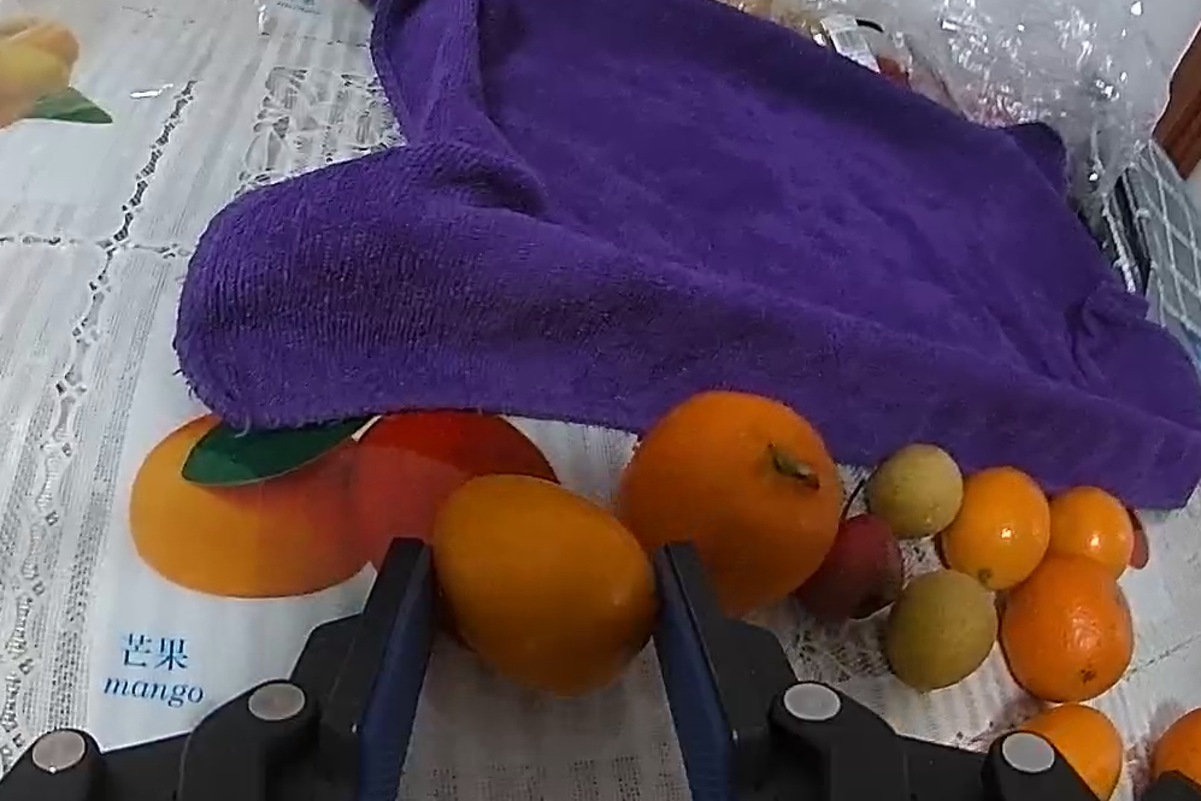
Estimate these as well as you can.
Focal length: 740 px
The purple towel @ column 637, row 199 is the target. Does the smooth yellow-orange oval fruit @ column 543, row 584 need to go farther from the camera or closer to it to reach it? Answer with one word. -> farther
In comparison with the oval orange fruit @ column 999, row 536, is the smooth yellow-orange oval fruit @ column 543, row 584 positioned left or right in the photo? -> left
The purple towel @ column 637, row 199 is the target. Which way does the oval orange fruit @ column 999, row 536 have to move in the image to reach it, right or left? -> left
